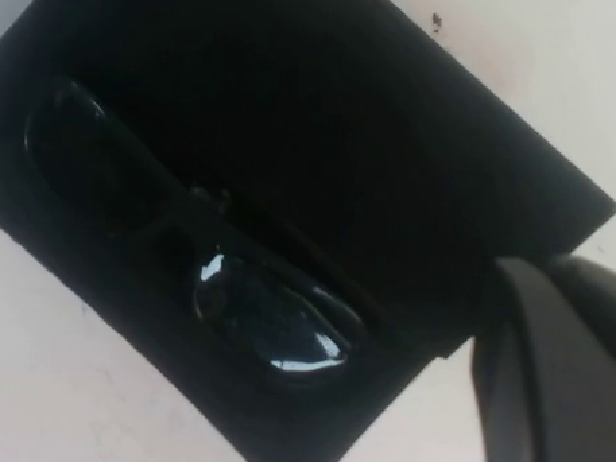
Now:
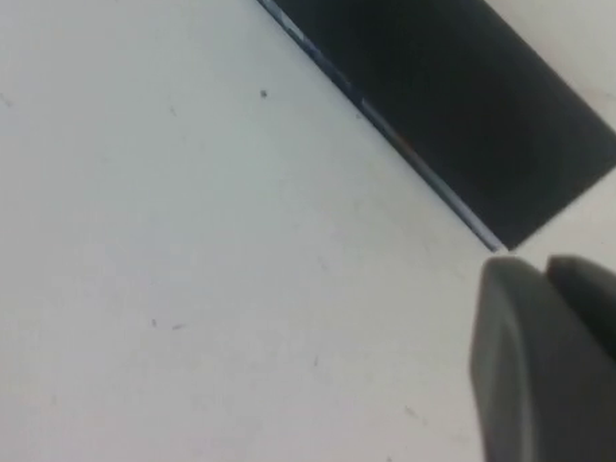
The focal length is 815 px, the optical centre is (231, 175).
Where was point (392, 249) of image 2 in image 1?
out of view
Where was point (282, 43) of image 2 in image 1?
out of view
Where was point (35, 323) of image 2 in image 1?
out of view
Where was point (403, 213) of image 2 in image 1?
[156, 441]
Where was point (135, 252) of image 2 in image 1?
out of view
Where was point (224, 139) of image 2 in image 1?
out of view
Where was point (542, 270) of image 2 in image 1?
on the gripper
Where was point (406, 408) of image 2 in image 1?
out of view
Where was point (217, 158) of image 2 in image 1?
out of view
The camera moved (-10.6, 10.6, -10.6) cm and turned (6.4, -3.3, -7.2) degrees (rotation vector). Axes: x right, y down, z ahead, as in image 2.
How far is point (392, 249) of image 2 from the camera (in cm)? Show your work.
Match in image 1: out of view, so can't triangulate
Estimated depth ≈ 38.8 cm
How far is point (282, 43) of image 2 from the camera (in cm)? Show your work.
Match in image 1: out of view, so can't triangulate
Estimated depth ≈ 40.8 cm
